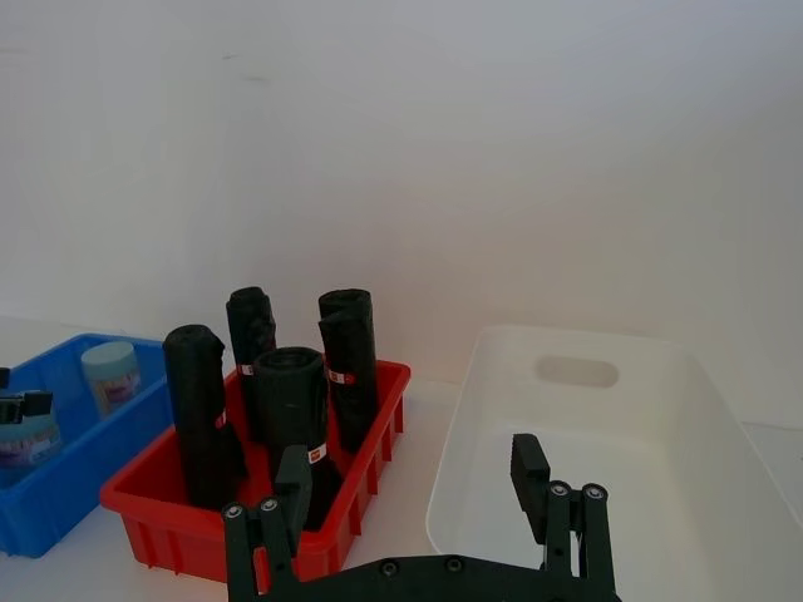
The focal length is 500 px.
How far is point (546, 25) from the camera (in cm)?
44.6
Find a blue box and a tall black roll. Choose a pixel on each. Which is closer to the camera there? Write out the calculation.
Blue box: at (45, 502), depth ~ 37.2 cm
Tall black roll: at (291, 379), depth ~ 32.3 cm
Compare the depths: 32.3 < 37.2
Answer: tall black roll
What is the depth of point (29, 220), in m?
0.712
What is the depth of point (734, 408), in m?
0.525
